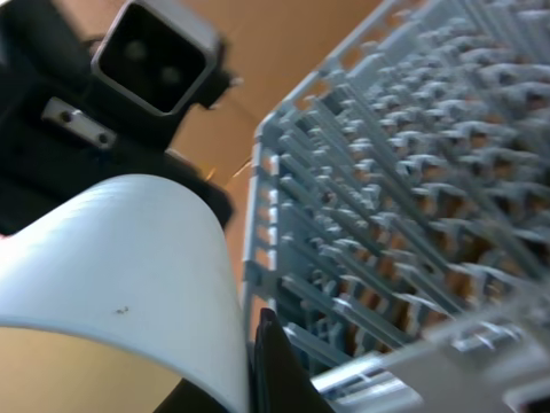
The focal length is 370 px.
### For this photo, is point 289,36 or point 430,251 closer to the camera? Use a full sentence.
Of point 289,36 and point 430,251, nearest the camera position is point 430,251.

### Straight-line distance, point 236,391 to point 408,69? Use inches. Round it. Use a full sentence.
The direct distance between point 236,391 and point 408,69 works out to 23 in.

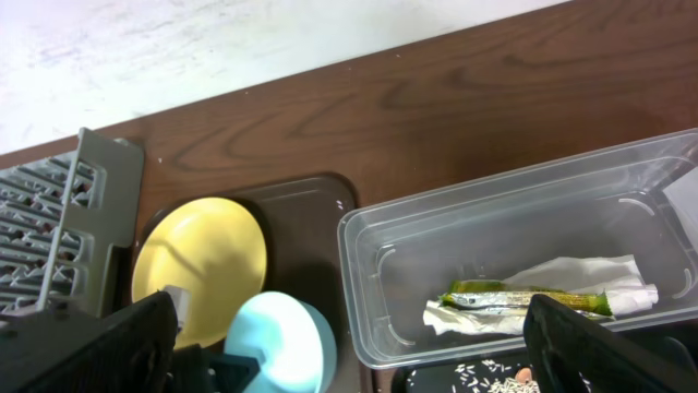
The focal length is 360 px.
### For this photo, is point 604,173 or point 563,66 closer to the camera? Use a full sentence.
Of point 604,173 and point 563,66, nearest the camera position is point 604,173.

### Straight-line distance, point 104,211 to point 97,297? Use inches. Round it. Use a full sentence.
The direct distance between point 104,211 and point 97,297 works out to 4 in.

